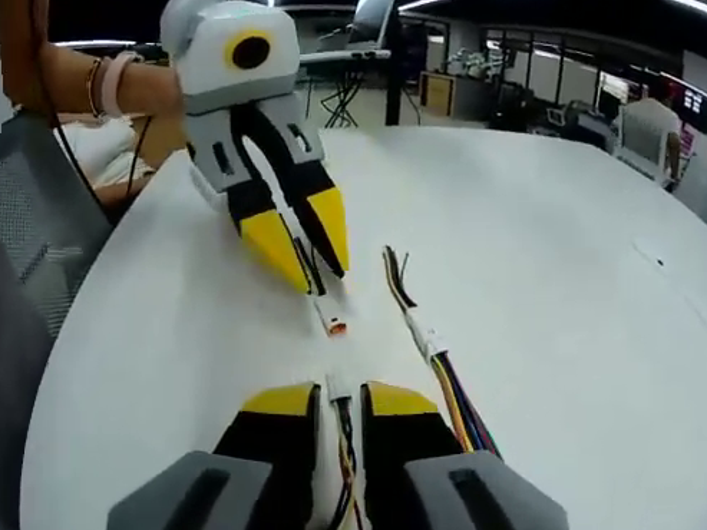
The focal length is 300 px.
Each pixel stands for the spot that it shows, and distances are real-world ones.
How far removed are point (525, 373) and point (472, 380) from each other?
1.37 inches

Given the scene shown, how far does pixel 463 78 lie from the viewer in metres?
3.445

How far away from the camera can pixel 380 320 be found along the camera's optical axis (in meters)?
0.176

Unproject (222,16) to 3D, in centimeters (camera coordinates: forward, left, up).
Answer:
(10.6, 6.6, 13.0)

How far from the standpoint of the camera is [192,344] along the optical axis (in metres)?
0.153

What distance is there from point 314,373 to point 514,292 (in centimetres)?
14.7

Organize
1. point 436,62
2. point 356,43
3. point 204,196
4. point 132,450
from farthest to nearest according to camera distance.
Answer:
1. point 436,62
2. point 356,43
3. point 204,196
4. point 132,450

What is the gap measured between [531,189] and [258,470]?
41.7 cm

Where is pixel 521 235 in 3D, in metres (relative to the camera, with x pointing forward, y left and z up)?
(0.256, -0.161, 0.026)

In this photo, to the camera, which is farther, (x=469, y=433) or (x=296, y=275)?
(x=296, y=275)

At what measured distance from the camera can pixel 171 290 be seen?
186 millimetres

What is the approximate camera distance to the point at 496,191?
334 mm

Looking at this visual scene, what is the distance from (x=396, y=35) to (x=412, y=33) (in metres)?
4.804

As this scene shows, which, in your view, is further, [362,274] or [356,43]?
[356,43]

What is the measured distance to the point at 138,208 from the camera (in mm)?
283

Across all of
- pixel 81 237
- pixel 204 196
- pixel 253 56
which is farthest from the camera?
pixel 204 196

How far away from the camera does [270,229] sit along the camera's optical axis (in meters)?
0.150

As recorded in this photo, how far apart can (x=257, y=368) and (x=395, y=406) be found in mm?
82

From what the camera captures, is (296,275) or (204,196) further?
(204,196)

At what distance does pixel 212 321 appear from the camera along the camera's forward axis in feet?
0.550

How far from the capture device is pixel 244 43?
12.2 centimetres

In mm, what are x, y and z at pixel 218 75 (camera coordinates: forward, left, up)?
(131, 74, 106)

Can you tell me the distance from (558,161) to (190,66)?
0.635m
